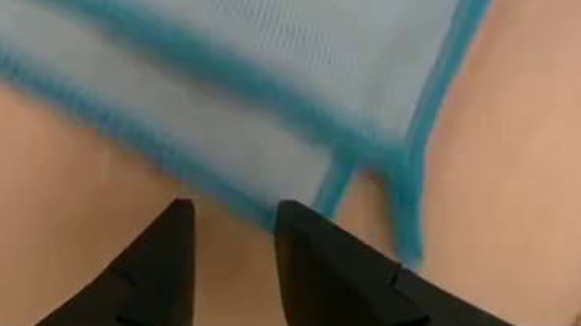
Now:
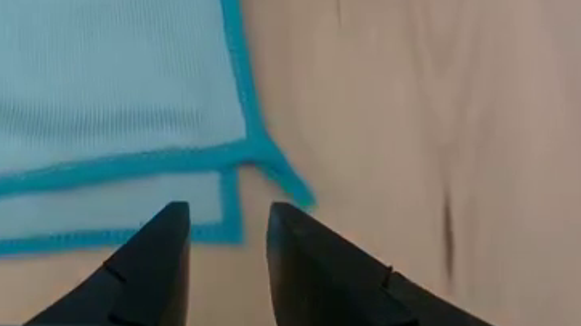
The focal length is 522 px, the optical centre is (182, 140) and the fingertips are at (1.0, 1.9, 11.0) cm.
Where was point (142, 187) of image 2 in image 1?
[237, 107]
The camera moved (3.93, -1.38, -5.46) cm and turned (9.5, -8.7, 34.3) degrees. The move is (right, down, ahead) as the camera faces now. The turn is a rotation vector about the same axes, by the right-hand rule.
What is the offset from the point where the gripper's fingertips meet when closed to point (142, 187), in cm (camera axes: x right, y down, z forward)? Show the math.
In image 1: (237, 107)
Lens distortion: small
Without the rotation = (237, 107) rotated by (-9.5, 8.7, -34.3) degrees = (311, 140)
Parallax in x = 311 - 142 = 169 px
Pixels from centre = 311 - 182 = 129 px
Depth = (focal length · move right - pixels from centre · move ahead) / parallax = (522 · 3.93 - 129 · (-5.46)) / 169 = (2051.46 - (-704.34)) / 169 = 2755.8 / 169 = 16.3 cm
Right of the camera = (x - centre x) · depth / focal length = (142 - 182) · 16.3 / 522 = -1.2 cm
Down from the camera = (y - centre y) · depth / focal length = (187 - 140) · 16.3 / 522 = 1.5 cm
From the fingertips = (right, down, depth) - fingertips = (-1.2, 1.5, 16.3) - (1.0, 1.9, 11.0) = (-2.2, -0.4, 5.3) cm
Would closing now pinch that exact spot? no
